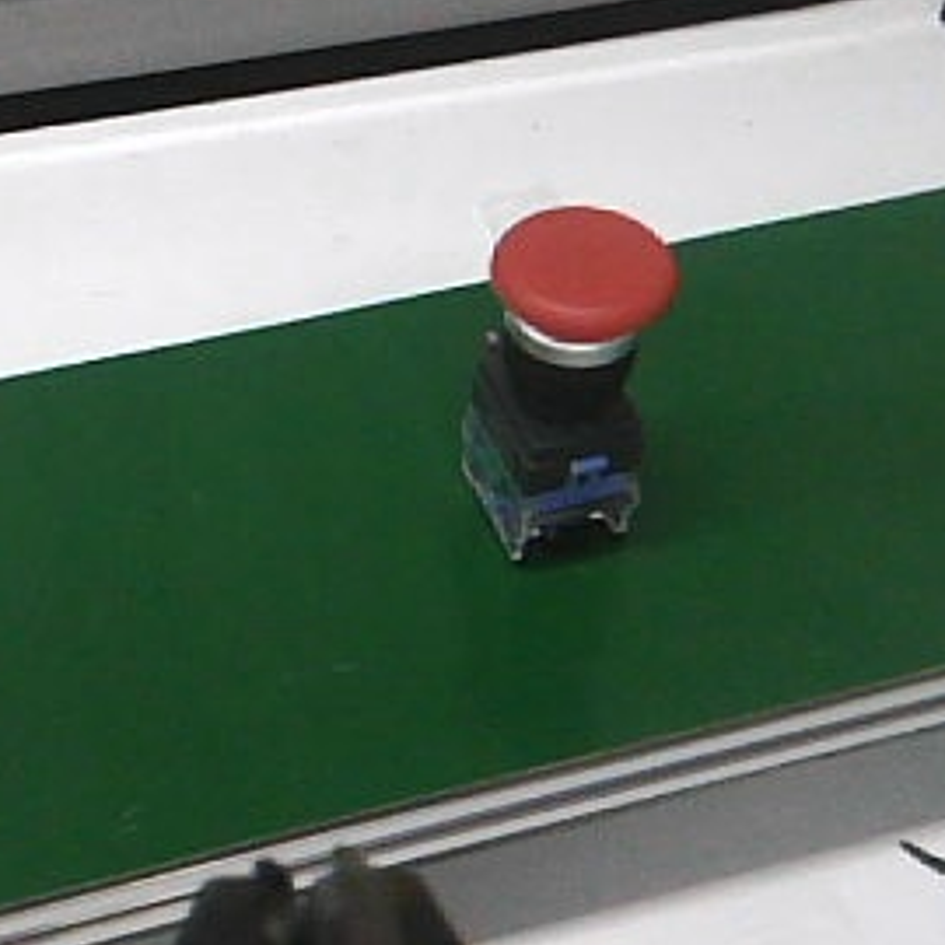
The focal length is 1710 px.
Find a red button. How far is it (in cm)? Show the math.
Location: (579, 271)
Endpoints: (491, 274), (677, 274)
Size in the image = 677 - 491 = 186 px
Actual size ≈ 3.6 cm
Distance = focal length · actual size / size in the image = 1710 · 3.6 / 186 = 33.1 cm
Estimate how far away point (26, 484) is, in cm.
40.9
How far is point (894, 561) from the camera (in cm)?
39.1
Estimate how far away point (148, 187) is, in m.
0.58
